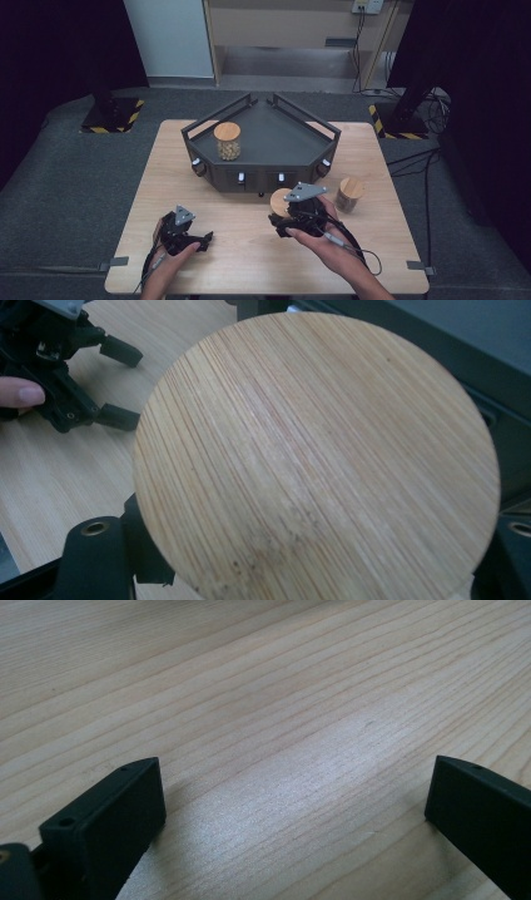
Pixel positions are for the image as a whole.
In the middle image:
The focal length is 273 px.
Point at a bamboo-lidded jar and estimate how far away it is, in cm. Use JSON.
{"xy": [317, 462], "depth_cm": 6.2}
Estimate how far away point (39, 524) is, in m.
0.222
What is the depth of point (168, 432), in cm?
6.7
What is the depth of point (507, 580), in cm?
6.1
